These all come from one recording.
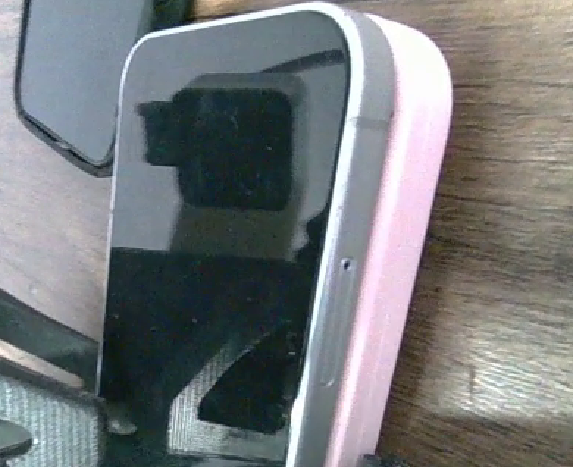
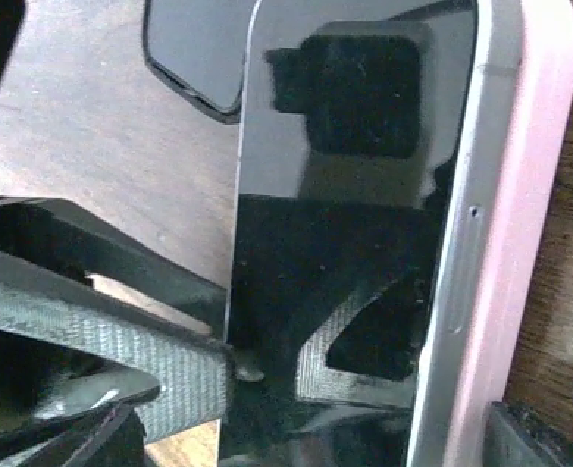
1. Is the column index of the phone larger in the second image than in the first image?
yes
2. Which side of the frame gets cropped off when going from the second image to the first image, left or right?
left
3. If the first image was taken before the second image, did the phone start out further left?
yes
